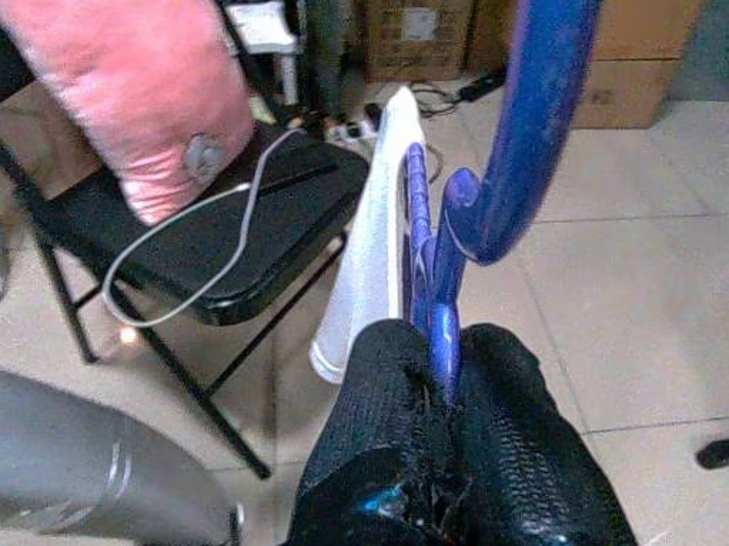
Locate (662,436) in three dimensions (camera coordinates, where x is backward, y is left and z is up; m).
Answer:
(-1.015, -0.544, -0.300)

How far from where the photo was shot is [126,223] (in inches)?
33.87

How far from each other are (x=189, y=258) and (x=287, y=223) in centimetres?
15.2

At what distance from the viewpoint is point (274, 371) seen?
3.762ft

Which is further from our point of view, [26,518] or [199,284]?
[199,284]

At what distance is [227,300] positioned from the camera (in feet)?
2.540

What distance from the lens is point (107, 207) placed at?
0.884 m

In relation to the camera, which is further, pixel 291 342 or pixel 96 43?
pixel 291 342

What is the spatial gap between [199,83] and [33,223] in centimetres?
31.4

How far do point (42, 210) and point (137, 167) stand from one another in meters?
0.132

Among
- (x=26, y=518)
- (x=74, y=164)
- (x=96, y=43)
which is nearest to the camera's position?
(x=26, y=518)

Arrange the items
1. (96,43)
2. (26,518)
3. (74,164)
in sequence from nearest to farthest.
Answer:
1. (26,518)
2. (96,43)
3. (74,164)

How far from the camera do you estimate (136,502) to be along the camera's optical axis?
0.463 m

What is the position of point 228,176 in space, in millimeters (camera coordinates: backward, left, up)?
(-936, 220, 157)

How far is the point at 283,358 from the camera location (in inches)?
45.97

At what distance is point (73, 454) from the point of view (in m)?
0.413

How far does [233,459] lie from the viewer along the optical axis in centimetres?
102.7

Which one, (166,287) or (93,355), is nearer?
(166,287)

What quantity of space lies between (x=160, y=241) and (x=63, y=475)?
482mm

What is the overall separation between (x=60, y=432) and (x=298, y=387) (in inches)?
28.54

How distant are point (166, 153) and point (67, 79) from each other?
144 millimetres

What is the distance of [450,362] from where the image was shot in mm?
81

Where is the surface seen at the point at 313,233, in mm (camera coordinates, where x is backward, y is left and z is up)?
(-859, 77, 59)
